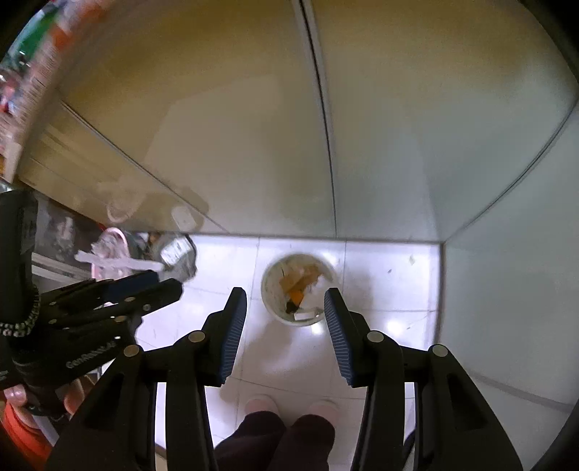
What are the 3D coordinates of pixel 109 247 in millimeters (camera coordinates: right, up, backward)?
(-776, -38, -773)

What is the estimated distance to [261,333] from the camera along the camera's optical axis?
0.66 meters

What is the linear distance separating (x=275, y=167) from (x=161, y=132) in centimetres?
16.0

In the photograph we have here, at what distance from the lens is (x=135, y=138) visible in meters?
0.23

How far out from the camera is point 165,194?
16.30 inches

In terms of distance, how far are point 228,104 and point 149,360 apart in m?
0.21

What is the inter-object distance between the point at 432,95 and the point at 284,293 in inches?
21.72

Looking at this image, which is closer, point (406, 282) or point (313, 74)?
point (313, 74)

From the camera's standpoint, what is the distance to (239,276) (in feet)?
2.41

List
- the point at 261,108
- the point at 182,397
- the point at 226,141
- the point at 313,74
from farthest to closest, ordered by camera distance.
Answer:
1. the point at 226,141
2. the point at 261,108
3. the point at 313,74
4. the point at 182,397

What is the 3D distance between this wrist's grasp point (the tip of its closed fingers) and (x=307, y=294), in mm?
483

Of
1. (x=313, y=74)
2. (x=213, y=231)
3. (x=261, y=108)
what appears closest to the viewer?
(x=313, y=74)

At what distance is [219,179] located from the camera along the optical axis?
344mm

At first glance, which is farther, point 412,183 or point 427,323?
point 427,323

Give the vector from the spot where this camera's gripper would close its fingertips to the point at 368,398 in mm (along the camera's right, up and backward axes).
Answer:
(25, -13, 77)

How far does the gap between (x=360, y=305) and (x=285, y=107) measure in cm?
57.8

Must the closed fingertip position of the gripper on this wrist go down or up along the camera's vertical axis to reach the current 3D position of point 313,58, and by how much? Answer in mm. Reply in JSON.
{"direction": "up", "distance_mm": 173}

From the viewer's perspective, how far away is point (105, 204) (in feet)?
1.66

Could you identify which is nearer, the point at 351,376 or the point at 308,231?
the point at 351,376

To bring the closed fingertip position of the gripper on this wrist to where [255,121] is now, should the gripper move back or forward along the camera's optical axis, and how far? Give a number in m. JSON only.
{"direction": "forward", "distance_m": 0.078}

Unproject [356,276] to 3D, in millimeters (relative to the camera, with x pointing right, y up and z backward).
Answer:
(220, -112, -638)

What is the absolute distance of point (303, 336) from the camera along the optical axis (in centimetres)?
62.5

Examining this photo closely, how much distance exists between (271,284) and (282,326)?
7.10 inches

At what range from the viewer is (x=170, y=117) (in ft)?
0.65

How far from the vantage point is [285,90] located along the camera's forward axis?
6.45 inches

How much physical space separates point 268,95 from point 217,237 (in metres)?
0.68

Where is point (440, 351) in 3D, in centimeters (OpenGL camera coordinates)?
(6.0, -4.3, -6.1)
